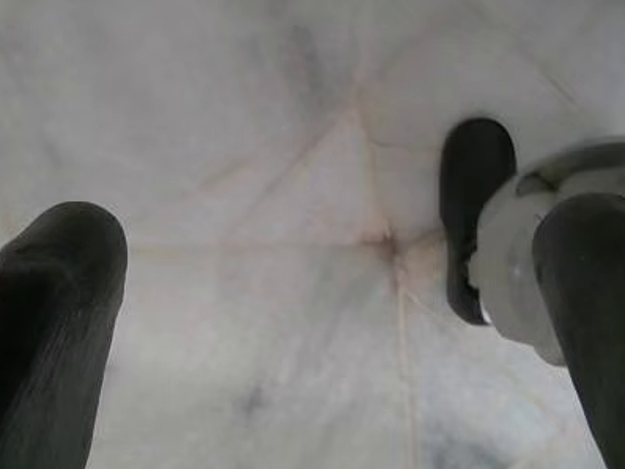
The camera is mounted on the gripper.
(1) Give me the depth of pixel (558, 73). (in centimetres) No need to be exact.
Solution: 58 centimeters.
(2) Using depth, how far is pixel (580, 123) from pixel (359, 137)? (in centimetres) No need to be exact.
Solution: 20 centimeters.
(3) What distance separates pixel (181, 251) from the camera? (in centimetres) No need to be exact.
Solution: 62 centimeters.
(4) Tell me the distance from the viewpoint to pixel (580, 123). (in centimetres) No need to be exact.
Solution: 58 centimeters.
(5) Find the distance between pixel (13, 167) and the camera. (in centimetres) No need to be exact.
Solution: 62 centimeters.
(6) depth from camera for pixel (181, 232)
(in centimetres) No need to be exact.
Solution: 62 centimeters.
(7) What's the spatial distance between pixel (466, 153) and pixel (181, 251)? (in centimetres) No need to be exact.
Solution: 28 centimeters.
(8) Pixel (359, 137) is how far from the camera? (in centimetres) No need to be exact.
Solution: 59 centimeters.
